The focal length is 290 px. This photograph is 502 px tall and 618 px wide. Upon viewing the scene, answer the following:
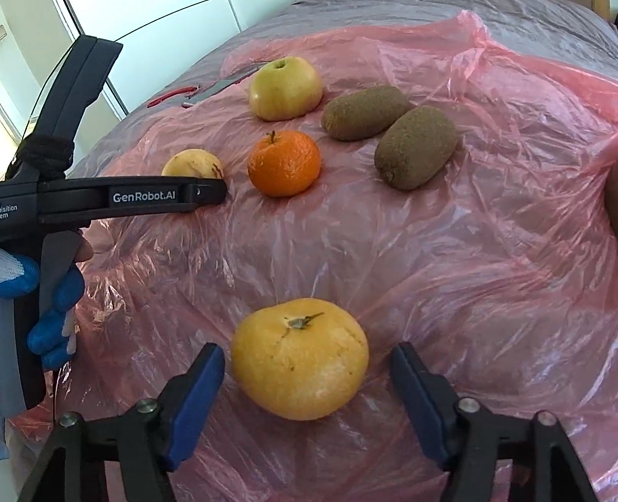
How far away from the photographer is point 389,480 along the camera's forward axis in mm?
77

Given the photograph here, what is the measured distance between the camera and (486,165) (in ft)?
0.504

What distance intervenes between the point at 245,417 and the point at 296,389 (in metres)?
0.036

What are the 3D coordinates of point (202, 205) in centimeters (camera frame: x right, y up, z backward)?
(-7.9, 3.4, -20.6)

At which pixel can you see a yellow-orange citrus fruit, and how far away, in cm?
(300, 357), 9.4 cm

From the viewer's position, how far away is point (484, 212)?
0.135 m

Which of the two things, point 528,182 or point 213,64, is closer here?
point 528,182

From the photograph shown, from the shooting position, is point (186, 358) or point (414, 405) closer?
point (414, 405)

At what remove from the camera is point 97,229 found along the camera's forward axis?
0.746 feet

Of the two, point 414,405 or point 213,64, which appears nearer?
point 414,405

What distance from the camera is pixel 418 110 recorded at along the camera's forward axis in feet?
0.557

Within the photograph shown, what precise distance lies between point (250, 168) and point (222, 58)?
20.70 inches

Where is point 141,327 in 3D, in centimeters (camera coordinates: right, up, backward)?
(-9.4, -4.1, -14.0)

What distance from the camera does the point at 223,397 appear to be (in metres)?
0.115

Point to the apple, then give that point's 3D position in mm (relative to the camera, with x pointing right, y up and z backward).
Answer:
[286,87], at (-20, 148, -234)

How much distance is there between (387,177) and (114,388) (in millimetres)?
194

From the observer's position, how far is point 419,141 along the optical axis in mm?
158

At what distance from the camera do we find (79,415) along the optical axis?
5.7cm

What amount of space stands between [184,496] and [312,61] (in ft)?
1.343
